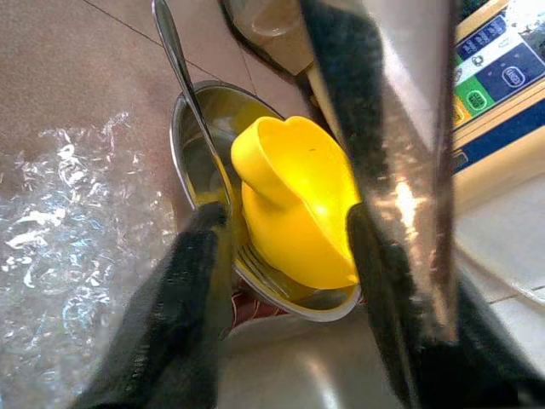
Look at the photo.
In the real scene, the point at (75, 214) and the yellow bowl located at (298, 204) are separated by 0.095m, point to point.
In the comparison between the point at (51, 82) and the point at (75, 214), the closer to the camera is the point at (75, 214).
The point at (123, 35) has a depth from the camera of 0.227m.
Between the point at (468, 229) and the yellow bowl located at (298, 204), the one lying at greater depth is the point at (468, 229).
